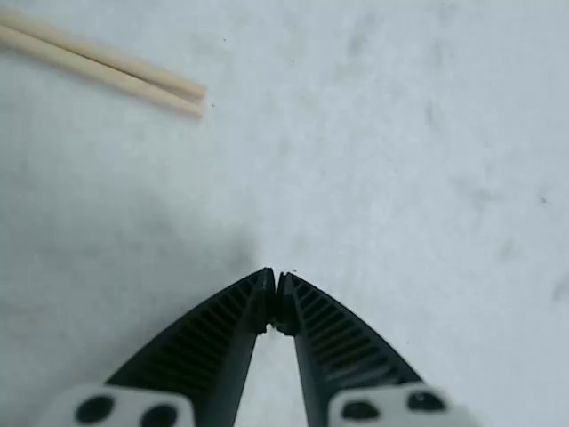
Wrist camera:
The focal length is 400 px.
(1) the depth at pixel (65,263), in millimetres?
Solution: approx. 126 mm
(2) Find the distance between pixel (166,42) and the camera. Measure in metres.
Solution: approx. 0.136 m
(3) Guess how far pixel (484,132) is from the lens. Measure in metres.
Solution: approx. 0.176 m
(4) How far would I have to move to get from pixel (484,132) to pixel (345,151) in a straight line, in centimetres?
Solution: approx. 6.8 cm
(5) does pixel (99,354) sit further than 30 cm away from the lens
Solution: no
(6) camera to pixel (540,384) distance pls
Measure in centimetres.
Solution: approx. 18.1 cm
